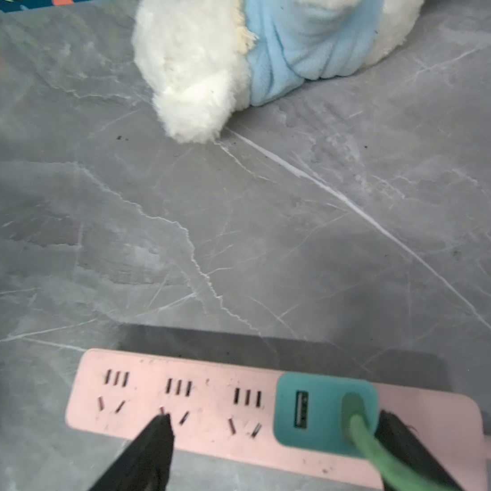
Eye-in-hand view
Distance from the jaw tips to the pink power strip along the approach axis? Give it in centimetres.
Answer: Approximately 5.0cm
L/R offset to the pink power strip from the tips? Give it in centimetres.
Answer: 2.7cm left
